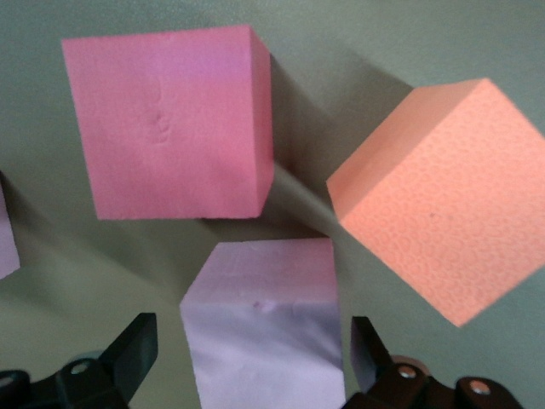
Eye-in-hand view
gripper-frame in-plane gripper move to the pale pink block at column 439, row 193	2 inches right, 3 inches up
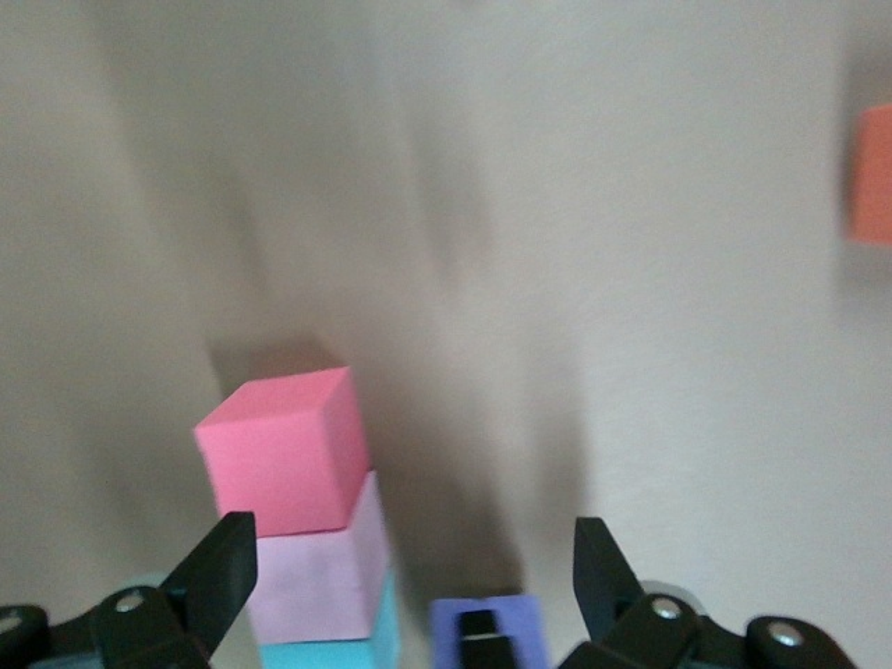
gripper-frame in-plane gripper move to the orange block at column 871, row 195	8 inches right, 5 inches up
